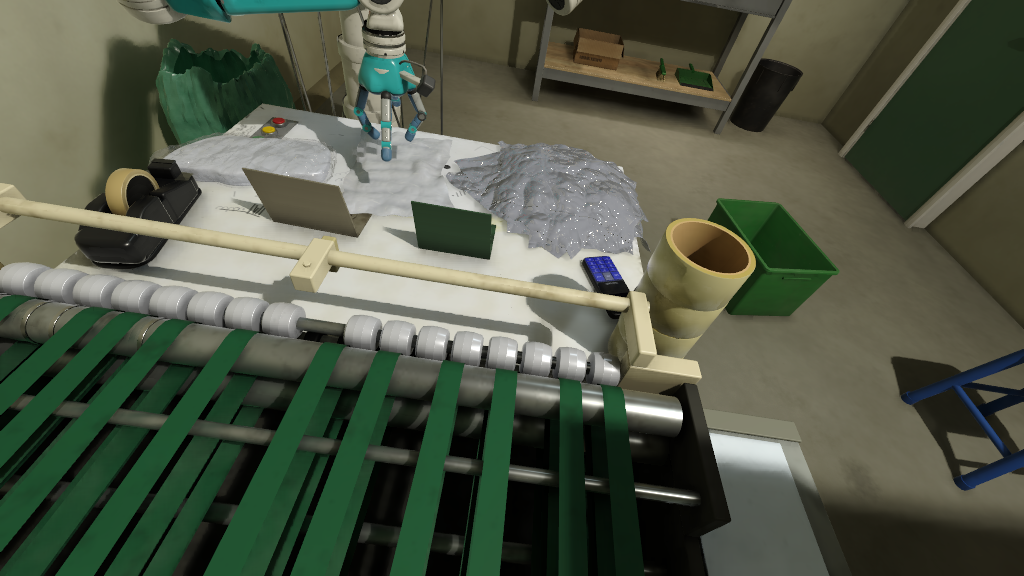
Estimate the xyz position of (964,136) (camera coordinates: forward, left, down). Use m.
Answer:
(2.192, -2.463, -0.825)

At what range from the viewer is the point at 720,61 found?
3.052 m

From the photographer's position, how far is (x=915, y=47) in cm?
267.1

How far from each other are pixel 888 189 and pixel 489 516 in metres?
3.438

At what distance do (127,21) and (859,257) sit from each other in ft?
10.591

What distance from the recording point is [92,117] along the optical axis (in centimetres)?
121.1

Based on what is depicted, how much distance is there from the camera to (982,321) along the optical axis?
189.8cm

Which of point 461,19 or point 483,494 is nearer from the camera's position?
point 483,494

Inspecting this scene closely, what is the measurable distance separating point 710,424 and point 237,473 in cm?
56.1

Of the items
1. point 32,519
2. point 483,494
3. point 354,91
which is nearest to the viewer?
point 483,494

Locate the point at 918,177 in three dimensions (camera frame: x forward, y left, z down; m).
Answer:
(2.405, -2.428, -0.660)

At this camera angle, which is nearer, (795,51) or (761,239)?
(761,239)

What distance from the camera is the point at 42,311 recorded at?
0.349 meters

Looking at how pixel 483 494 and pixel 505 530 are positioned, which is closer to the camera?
pixel 483 494

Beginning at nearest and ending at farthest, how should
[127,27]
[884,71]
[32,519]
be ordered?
[32,519], [127,27], [884,71]

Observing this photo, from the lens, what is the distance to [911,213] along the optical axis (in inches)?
94.98

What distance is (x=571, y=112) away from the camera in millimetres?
2854

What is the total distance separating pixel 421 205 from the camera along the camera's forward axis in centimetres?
55.1

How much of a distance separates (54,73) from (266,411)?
1330mm

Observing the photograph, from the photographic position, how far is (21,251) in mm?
1087

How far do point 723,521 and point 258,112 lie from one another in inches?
39.62

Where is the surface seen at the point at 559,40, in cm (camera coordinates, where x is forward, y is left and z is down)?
(312.9, -36.9, -192.3)

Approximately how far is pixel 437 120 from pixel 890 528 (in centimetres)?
268.8
